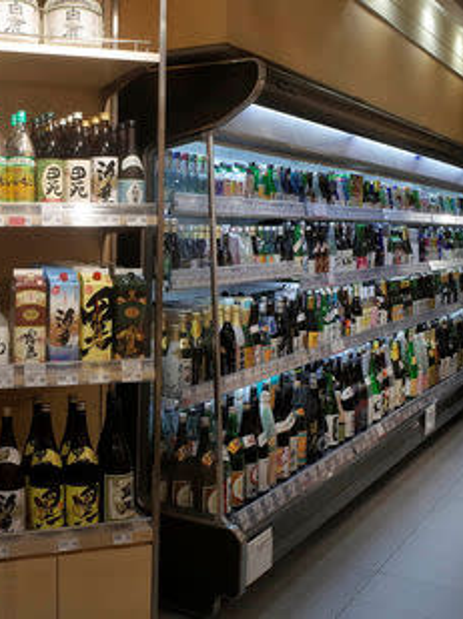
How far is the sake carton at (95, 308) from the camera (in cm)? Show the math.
Endpoints: (95, 266), (97, 362)
Real size: about 28.4 cm
Apparent size = sqrt((97 - 95)^2 + (362 - 266)^2) = 96 px
Focal length: about 700 px
Distance = focal length * real size / apparent size = 700 * 28.4 / 96 = 207.1 cm
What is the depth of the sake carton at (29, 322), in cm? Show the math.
Endpoints: (28, 268), (28, 363)
Real size: about 27.6 cm
Apparent size = 363 - 268 = 95 px
Distance = focal length * real size / apparent size = 700 * 27.6 / 95 = 203.4 cm
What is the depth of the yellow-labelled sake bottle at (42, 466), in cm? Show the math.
Endpoints: (40, 402), (46, 529)
Real size: about 40.8 cm
Apparent size = sqrt((46 - 40)^2 + (529 - 402)^2) = 127 px
Distance = focal length * real size / apparent size = 700 * 40.8 / 127 = 224.9 cm
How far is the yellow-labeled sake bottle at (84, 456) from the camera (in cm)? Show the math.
Endpoints: (79, 400), (82, 526)
Real size: about 40.5 cm
Apparent size = sqrt((82 - 79)^2 + (526 - 400)^2) = 126 px
Distance = focal length * real size / apparent size = 700 * 40.5 / 126 = 225.0 cm
